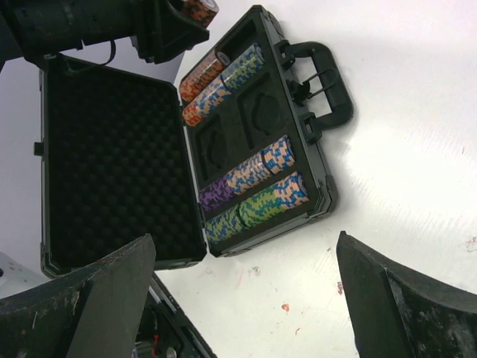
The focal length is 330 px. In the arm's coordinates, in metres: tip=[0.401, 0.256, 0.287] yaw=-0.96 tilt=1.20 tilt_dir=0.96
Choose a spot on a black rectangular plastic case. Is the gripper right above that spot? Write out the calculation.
Black rectangular plastic case: pixel (116, 165)
Spot straight below the gripper: (415, 253)
Offset right in the image ≈ -0.359 m
Offset up in the image ≈ 0.136 m
Image right, in the arm's axes = (cos(yaw), sin(yaw)) = (cos(-0.96), sin(-0.96)) = (0.574, -0.819)
Image up, in the arm's axes = (-sin(yaw), cos(yaw)) = (0.819, 0.574)
Move = offset right × image right + offset up × image up = -0.359 × (0.574, -0.819) + 0.136 × (0.819, 0.574) = (-0.095, 0.372) m
New position = tip + move = (0.401, 0.256) + (-0.095, 0.372) = (0.306, 0.628) m
Distance to move = √((-0.095)² + 0.372²) = 0.384 m
Lined up (within 0.02 m)? 0.384 ≥ 0.02, so no
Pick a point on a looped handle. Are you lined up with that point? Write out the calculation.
Looped handle: pixel (326, 78)
Spot straight below the gripper: (415, 253)
Offset right in the image ≈ -0.079 m
Offset up in the image ≈ 0.226 m
Image right, in the arm's axes = (cos(yaw), sin(yaw)) = (cos(-0.96), sin(-0.96)) = (0.574, -0.819)
Image up, in the arm's axes = (-sin(yaw), cos(yaw)) = (0.819, 0.574)
Move = offset right × image right + offset up × image up = -0.079 × (0.574, -0.819) + 0.226 × (0.819, 0.574) = (0.140, 0.194) m
New position = tip + move = (0.401, 0.256) + (0.140, 0.194) = (0.541, 0.450) m
Distance to move = √(0.140² + 0.194²) = 0.239 m
Lined up (within 0.02 m)? 0.239 ≥ 0.02, so no
